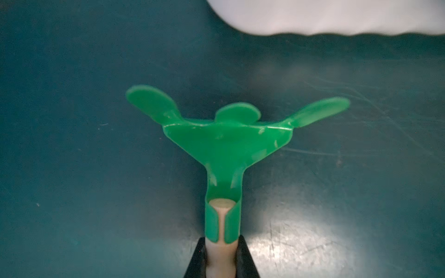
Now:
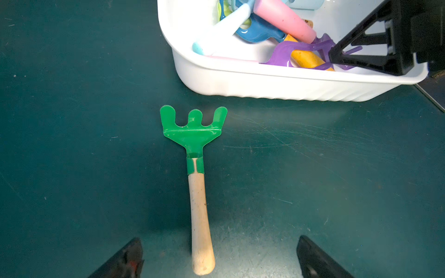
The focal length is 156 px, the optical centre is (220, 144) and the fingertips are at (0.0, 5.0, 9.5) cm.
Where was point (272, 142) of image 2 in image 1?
[393, 146]
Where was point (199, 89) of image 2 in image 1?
[247, 23]
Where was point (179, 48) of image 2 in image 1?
out of view
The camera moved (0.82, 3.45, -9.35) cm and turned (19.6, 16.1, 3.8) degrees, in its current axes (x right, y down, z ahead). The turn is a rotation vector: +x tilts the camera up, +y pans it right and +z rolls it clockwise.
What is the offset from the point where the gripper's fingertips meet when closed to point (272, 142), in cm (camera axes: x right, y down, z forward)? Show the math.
In image 1: (393, 146)
Lens distortion: small
Corrected for the turn = (393, 146) rotated by (-19.6, -16.1, -3.8) degrees = (323, 187)
Shift in x = 323 - 272 = 51 px
Pixels from centre = 323 - 220 = 103 px
Depth = (focal length × move right - pixels from centre × move ahead) / shift = (156 × 0.82 - 103 × (-9.35)) / 51 = (127.92 - (-963.05)) / 51 = 1090.97 / 51 = 21.4 cm
Right of the camera = (x - centre x) × depth / focal length = (272 - 220) × 21.4 / 156 = 7.1 cm
Down from the camera = (y - centre y) × depth / focal length = (142 - 144) × 21.4 / 156 = -0.3 cm
Offset = (right, down, depth) - fingertips = (7.1, -0.3, 21.4) - (0.0, 5.0, 9.5) = (7.1, -5.3, 11.9) cm
If I closed now, would that point be between the fingertips? no
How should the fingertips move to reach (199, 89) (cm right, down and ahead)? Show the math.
In image 1: (247, 23)
Lens distortion: small
Corrected for the turn = (247, 23) rotated by (-19.6, -16.1, -3.8) degrees = (197, 93)
Shift in y = 93 - 89 = 4 px, too small to triangulate
Estimated depth ≈ 17.9 cm
Right of the camera ≈ -2.4 cm
Down from the camera ≈ -6.0 cm
Offset = (right, down, depth) - fingertips = (-2.4, -6.0, 17.9) - (0.0, 5.0, 9.5) = (-2.4, -11.0, 8.4) cm
If I closed now, would that point be between the fingertips? no
